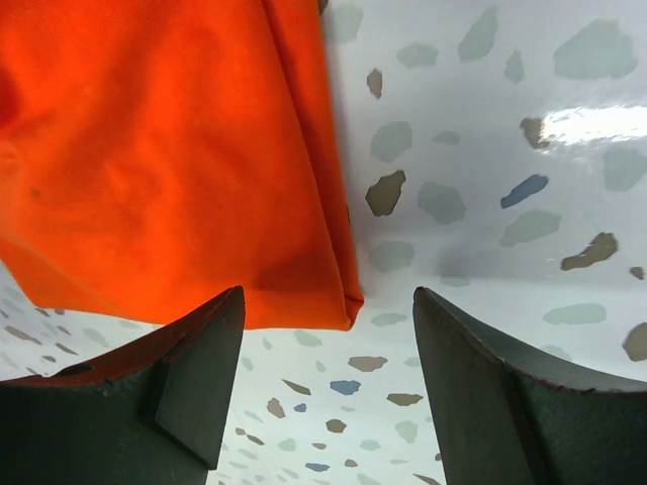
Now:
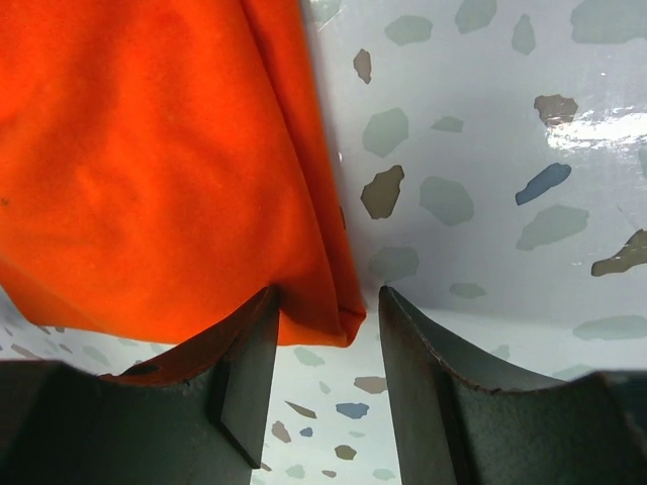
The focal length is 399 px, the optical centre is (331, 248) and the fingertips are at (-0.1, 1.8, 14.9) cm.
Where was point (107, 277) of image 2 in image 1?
[125, 263]
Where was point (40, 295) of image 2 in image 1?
[52, 279]
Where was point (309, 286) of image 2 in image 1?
[314, 275]
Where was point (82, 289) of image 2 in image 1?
[98, 274]
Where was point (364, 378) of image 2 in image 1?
[358, 357]
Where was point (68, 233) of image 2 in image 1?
[92, 223]
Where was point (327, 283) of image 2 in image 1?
[333, 273]
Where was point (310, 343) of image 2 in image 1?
[313, 326]
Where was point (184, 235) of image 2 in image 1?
[200, 228]
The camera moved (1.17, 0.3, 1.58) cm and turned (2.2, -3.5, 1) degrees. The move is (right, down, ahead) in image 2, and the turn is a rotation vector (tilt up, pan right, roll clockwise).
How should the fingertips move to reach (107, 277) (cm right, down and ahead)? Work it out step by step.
Same point in image 1: (125, 263)
Lens distortion: small
With the camera's turn undone = (125, 263) rotated by (-2.2, 3.5, -1) degrees = (155, 281)
Disparity in x = 155 - 107 = 48 px
Pixels from centre = 155 - 331 = -176 px
Depth = (focal length * move right - pixels from centre * move ahead) / disparity = (399 * 1.17 - (-176) * 1.58) / 48 = (466.83 - (-278.08)) / 48 = 744.91 / 48 = 15.5 cm
Right of the camera = (x - centre x) * depth / focal length = (107 - 331) * 15.5 / 399 = -8.7 cm
Down from the camera = (y - centre y) * depth / focal length = (277 - 248) * 15.5 / 399 = 1.1 cm
Offset = (right, down, depth) - fingertips = (-8.7, 1.1, 15.5) - (-0.1, 1.8, 14.9) = (-8.6, -0.7, 0.6) cm
Between the fingers? no
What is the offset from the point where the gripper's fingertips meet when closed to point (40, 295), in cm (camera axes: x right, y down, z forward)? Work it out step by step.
Same point in image 1: (52, 279)
Lens distortion: small
With the camera's turn undone = (52, 279) rotated by (-2.2, 3.5, -1) degrees = (87, 297)
Disparity in x = 87 - 40 = 47 px
Pixels from centre = 87 - 331 = -244 px
Depth = (focal length * move right - pixels from centre * move ahead) / disparity = (399 * 1.17 - (-244) * 1.58) / 47 = (466.83 - (-385.52)) / 47 = 852.35 / 47 = 18.1 cm
Right of the camera: about -13.4 cm
Down from the camera: about 2.2 cm
Offset = (right, down, depth) - fingertips = (-13.4, 2.2, 18.1) - (-0.1, 1.8, 14.9) = (-13.3, 0.4, 3.2) cm
Between the fingers? no
